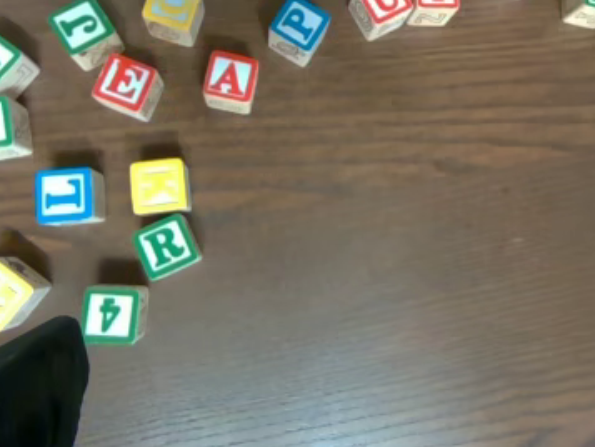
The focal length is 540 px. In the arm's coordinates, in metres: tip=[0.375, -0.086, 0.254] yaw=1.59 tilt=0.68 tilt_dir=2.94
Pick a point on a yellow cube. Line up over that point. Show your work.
Yellow cube: pixel (159, 175)
Where the gripper would land: (267, 289)
Offset right in the picture ≈ -0.067 m
Offset up in the picture ≈ 0.066 m
Picture right, in the arm's axes = (cos(yaw), sin(yaw)) = (cos(1.59), sin(1.59)) = (-0.019, 1.000)
Picture up, in the arm's axes = (-sin(yaw), cos(yaw)) = (-1.000, -0.019)
Move = offset right × picture right + offset up × picture up = -0.067 × (-0.019, 1.000) + 0.066 × (-1.000, -0.019) = (-0.065, -0.068) m
New position = tip + move = (0.375, -0.086) + (-0.065, -0.068) = (0.310, -0.154) m
Distance to move = √((-0.065)² + (-0.068)²) = 0.094 m
Lined up already (within 0.02 m)? 0.094 ≥ 0.02, so no
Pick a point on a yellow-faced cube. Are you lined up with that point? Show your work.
Yellow-faced cube: pixel (174, 9)
Where the gripper would land: (267, 289)
Offset right in the picture ≈ -0.066 m
Offset up in the picture ≈ 0.170 m
Picture right, in the arm's axes = (cos(yaw), sin(yaw)) = (cos(1.59), sin(1.59)) = (-0.019, 1.000)
Picture up, in the arm's axes = (-sin(yaw), cos(yaw)) = (-1.000, -0.019)
Move = offset right × picture right + offset up × picture up = -0.066 × (-0.019, 1.000) + 0.170 × (-1.000, -0.019) = (-0.169, -0.069) m
New position = tip + move = (0.375, -0.086) + (-0.169, -0.069) = (0.206, -0.155) m
Distance to move = √((-0.169)² + (-0.069)²) = 0.183 m
Lined up (within 0.02 m)? 0.183 ≥ 0.02, so no
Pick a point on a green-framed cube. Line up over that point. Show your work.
Green-framed cube: pixel (80, 24)
Where the gripper would land: (267, 289)
Offset right in the picture ≈ -0.119 m
Offset up in the picture ≈ 0.156 m
Picture right, in the arm's axes = (cos(yaw), sin(yaw)) = (cos(1.59), sin(1.59)) = (-0.019, 1.000)
Picture up, in the arm's axes = (-sin(yaw), cos(yaw)) = (-1.000, -0.019)
Move = offset right × picture right + offset up × picture up = -0.119 × (-0.019, 1.000) + 0.156 × (-1.000, -0.019) = (-0.154, -0.122) m
New position = tip + move = (0.375, -0.086) + (-0.154, -0.122) = (0.221, -0.208) m
Distance to move = √((-0.154)² + (-0.122)²) = 0.196 m
Lined up already (within 0.02 m)? 0.196 ≥ 0.02, so no
